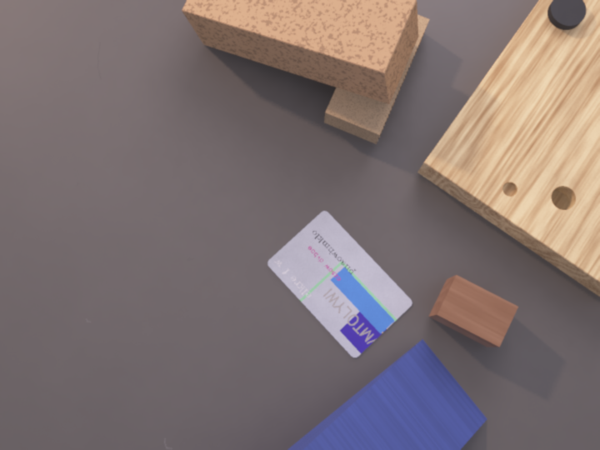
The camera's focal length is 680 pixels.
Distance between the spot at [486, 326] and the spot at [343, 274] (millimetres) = 96
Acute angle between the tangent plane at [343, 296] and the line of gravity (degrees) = 90
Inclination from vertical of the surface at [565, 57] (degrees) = 90
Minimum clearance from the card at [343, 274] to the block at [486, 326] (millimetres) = 13
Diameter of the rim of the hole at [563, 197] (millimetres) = 16
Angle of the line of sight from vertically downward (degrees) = 10
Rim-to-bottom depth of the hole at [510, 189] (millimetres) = 4
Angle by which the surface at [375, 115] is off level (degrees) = 0
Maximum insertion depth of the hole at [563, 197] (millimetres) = 14
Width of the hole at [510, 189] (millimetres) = 10
